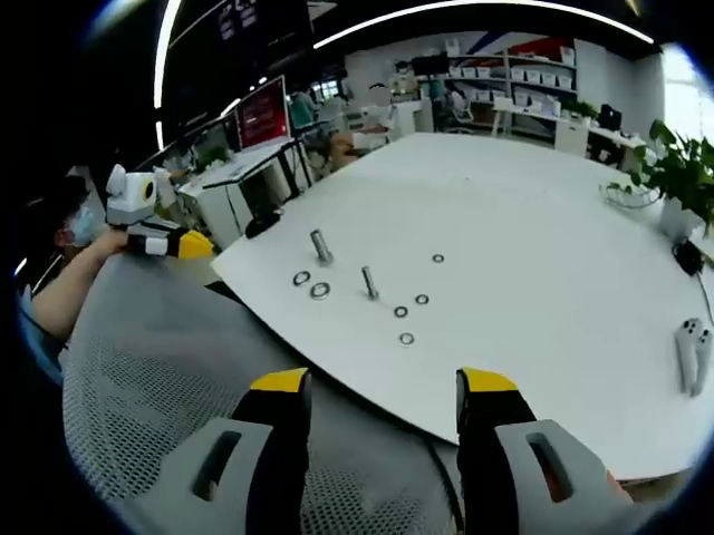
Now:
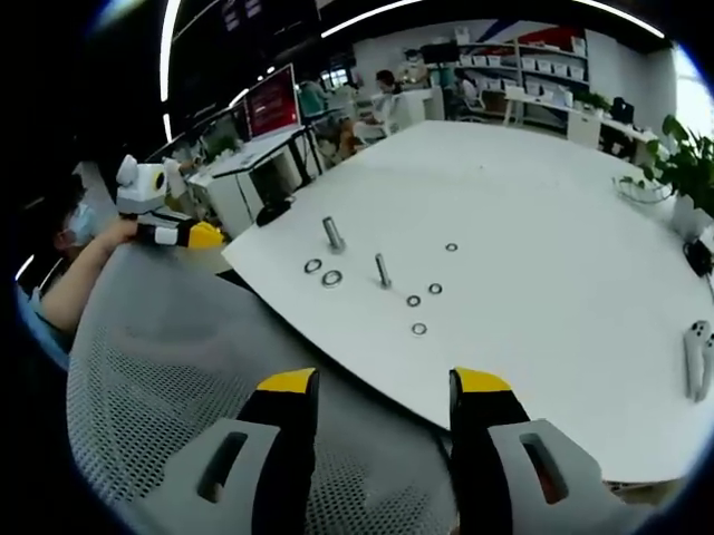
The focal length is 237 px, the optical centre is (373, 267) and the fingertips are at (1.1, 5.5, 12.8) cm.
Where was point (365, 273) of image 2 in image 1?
[352, 285]
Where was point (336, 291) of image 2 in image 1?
[324, 303]
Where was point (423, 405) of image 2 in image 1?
[413, 414]
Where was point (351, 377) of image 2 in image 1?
[341, 387]
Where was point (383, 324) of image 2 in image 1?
[370, 336]
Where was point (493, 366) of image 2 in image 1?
[495, 368]
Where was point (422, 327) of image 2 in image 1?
[410, 337]
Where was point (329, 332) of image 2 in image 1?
[318, 344]
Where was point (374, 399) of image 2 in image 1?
[364, 408]
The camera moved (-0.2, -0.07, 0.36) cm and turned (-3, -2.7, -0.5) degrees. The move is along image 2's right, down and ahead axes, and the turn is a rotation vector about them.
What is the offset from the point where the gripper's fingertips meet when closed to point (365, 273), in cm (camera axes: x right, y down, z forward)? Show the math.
Same point in image 1: (352, 285)
Lens distortion: small
With the camera's turn undone = (352, 285) rotated by (3, 2.7, 0.5) degrees = (363, 272)
Disparity in x = 363 − 365 = -2 px, too small to triangulate
Depth by eye ≈ 37.9 cm
Right of the camera = (x − centre x) × depth ÷ focal length = (365 − 373) × 37.9 ÷ 237 = -1.3 cm
Down from the camera = (y − centre y) × depth ÷ focal length = (273 − 267) × 37.9 ÷ 237 = 1.0 cm
From the fingertips = (right, down, depth) − fingertips = (-1.3, 1.0, 37.9) − (1.1, 5.5, 12.8) = (-2.4, -4.5, 25.1) cm
If I closed now, would that point be between the fingertips? no
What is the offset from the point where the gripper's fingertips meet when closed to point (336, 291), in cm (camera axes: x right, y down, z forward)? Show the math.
Same point in image 1: (324, 303)
Lens distortion: small
With the camera's turn undone = (324, 303) rotated by (3, 2.7, 0.5) degrees = (336, 290)
Disparity in y = 290 − 291 = -1 px, too small to triangulate
Depth by eye ≈ 36.6 cm
Right of the camera = (x − centre x) × depth ÷ focal length = (336 − 373) × 36.6 ÷ 237 = -5.7 cm
Down from the camera = (y − centre y) × depth ÷ focal length = (291 − 267) × 36.6 ÷ 237 = 3.7 cm
From the fingertips = (right, down, depth) − fingertips = (-5.7, 3.7, 36.6) − (1.1, 5.5, 12.8) = (-6.8, -1.8, 23.8) cm
If I closed now, would that point be between the fingertips? no
